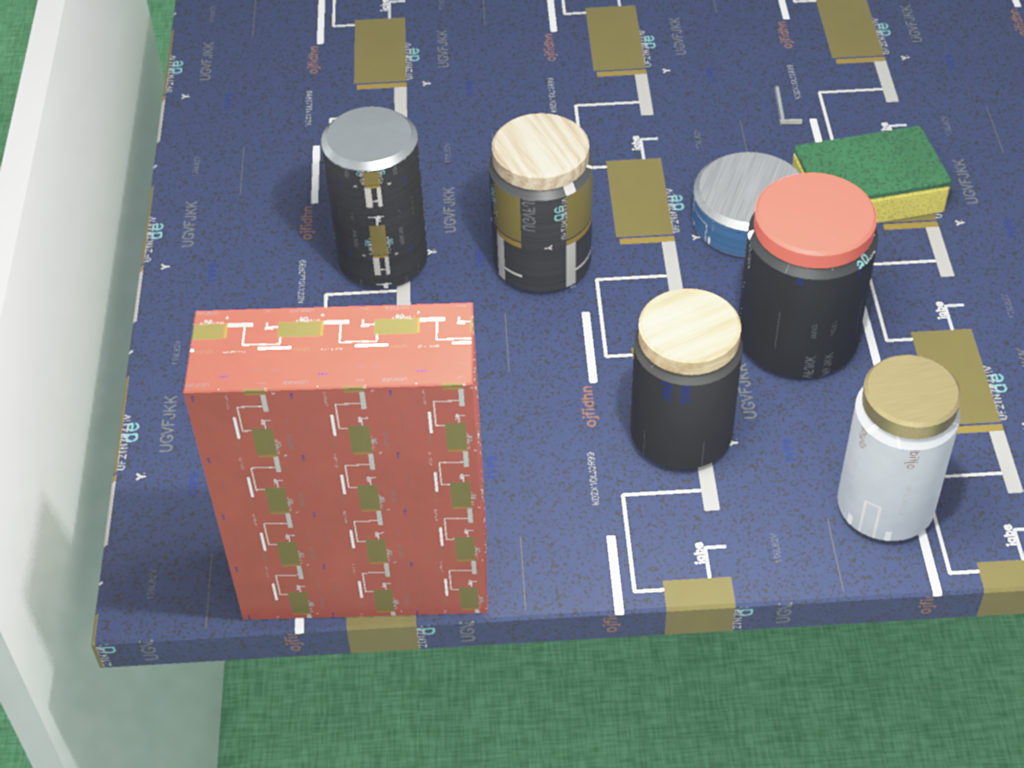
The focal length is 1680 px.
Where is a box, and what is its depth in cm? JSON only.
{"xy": [343, 457], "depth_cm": 91.7}
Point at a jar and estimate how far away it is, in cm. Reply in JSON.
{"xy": [541, 202], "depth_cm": 114.2}
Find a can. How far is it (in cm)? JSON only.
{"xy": [375, 196], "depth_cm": 114.8}
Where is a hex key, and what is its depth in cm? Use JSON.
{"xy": [781, 110], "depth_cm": 133.5}
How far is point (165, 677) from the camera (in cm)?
147.5
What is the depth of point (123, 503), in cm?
109.9
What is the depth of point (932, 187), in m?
1.235
